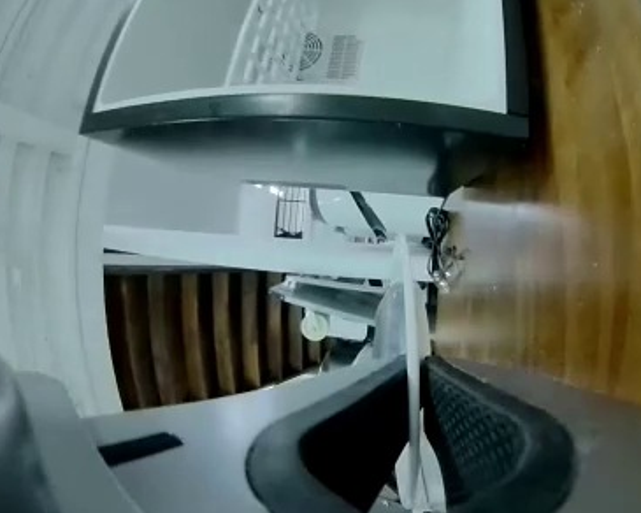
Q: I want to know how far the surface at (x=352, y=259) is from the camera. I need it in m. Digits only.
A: 1.45
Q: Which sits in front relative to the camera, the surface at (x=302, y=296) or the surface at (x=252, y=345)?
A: surface at (x=302, y=296)
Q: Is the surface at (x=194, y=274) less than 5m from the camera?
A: yes
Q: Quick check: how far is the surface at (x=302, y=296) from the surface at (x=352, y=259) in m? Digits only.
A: 0.33
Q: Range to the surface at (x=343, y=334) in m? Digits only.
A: 2.35
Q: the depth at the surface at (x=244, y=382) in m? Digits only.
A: 3.21
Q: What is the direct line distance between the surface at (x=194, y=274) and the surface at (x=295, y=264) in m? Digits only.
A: 1.63
